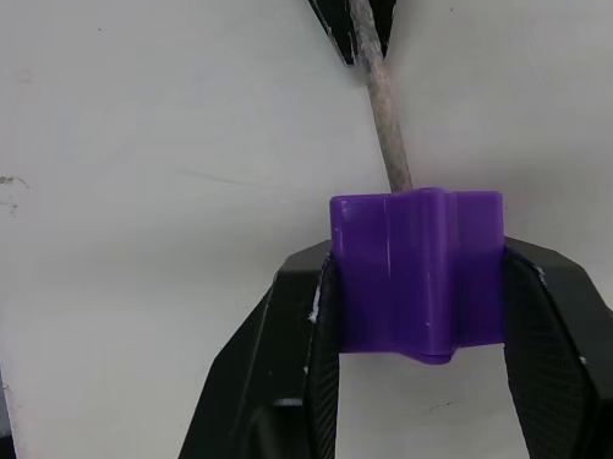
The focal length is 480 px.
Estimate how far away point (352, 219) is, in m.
0.086
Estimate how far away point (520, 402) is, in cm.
8.1
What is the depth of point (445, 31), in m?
0.104
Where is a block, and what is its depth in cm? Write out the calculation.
Location: (416, 271)
Endpoints: (416, 190), (422, 361)
Span in the image = sqrt((422 - 416)^2 + (361 - 190)^2) = 171 px
Actual span: about 2.9 cm
Distance from the camera = focal length * actual span / span in the image = 480 * 2.9 / 171 = 8.1 cm
